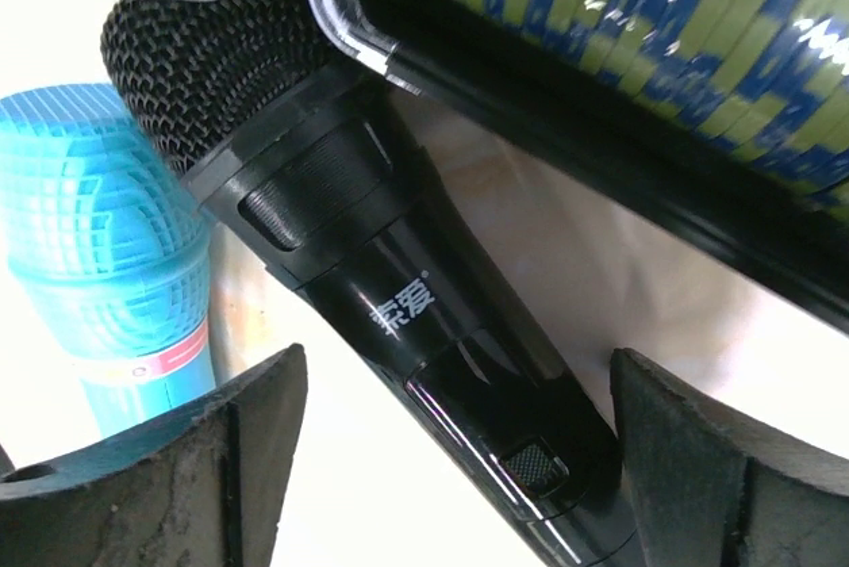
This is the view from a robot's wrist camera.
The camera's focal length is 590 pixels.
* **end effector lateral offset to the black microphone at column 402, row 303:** 1 cm to the left
